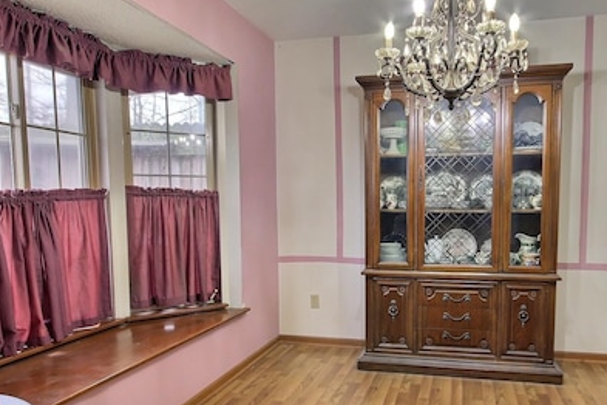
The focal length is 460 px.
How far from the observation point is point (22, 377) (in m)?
2.21

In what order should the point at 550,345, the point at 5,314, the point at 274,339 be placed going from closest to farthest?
the point at 5,314 → the point at 550,345 → the point at 274,339

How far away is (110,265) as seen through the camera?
9.86 ft

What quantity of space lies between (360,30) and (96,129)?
2.03m

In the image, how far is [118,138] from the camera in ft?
10.0

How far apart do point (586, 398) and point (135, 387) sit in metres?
2.65

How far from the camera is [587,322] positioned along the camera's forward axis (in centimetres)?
323

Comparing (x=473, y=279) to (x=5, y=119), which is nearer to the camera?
(x=5, y=119)

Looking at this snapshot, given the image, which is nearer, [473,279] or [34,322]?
[34,322]

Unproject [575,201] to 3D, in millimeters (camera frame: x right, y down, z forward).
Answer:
(2075, -5, 3259)

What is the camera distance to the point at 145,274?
3.16 m

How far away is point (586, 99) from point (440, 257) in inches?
63.0

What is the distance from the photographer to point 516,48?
1752mm

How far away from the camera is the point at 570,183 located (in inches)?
128

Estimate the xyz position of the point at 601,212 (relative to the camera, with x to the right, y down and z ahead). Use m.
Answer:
(2.25, 0.08, 3.20)

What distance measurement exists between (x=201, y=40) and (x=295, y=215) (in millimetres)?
1618

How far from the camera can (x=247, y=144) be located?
3518 mm

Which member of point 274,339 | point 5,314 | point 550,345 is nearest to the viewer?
point 5,314

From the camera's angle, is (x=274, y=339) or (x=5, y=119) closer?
(x=5, y=119)

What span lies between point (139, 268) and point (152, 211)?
0.39 m

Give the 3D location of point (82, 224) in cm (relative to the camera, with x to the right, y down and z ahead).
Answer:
(-127, 14, 283)

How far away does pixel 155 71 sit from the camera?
10.3 feet

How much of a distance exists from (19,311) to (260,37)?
8.22 feet
